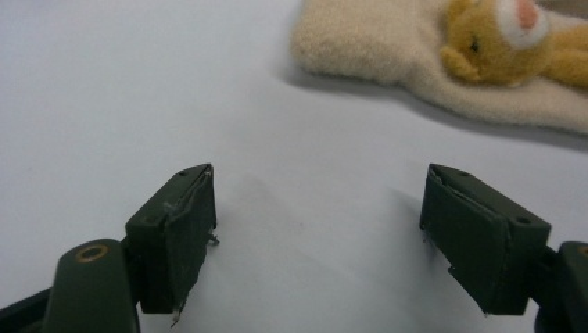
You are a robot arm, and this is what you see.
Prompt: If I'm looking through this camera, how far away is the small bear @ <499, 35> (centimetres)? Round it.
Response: ~11 centimetres

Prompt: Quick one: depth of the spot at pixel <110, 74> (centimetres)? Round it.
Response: ~14 centimetres

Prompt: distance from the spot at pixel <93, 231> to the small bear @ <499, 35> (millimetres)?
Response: ~166 millimetres

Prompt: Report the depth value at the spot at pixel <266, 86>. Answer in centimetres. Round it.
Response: ~14 centimetres

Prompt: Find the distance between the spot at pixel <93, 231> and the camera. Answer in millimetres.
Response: ~108 millimetres

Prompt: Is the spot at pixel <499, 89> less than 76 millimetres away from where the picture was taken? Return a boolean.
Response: false

